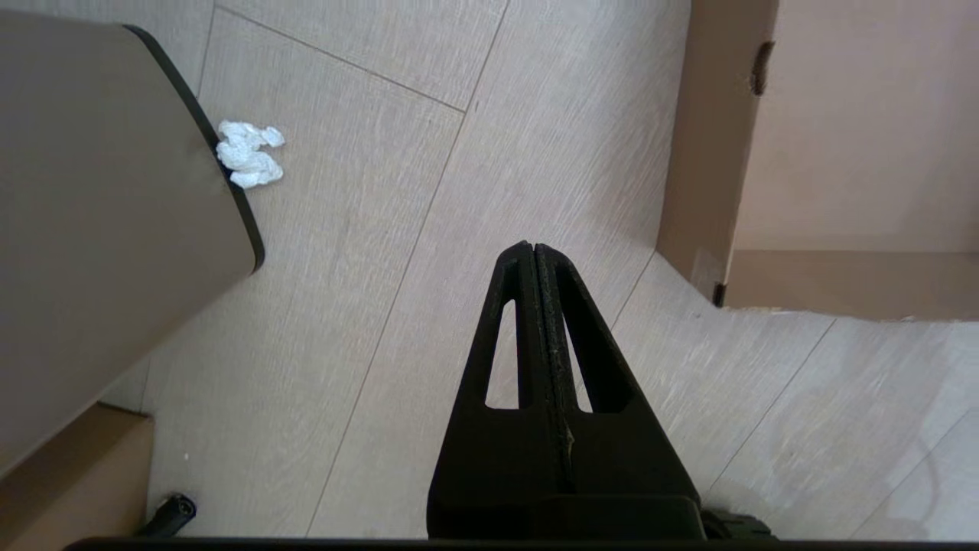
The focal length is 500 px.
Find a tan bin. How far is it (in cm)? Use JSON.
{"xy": [99, 222], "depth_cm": 27.9}
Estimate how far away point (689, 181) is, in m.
0.380
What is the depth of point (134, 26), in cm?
37.3
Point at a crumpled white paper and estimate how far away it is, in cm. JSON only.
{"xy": [245, 152], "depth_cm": 39.8}
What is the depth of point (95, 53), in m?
0.316
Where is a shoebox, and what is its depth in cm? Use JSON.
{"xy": [704, 152], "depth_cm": 35.4}
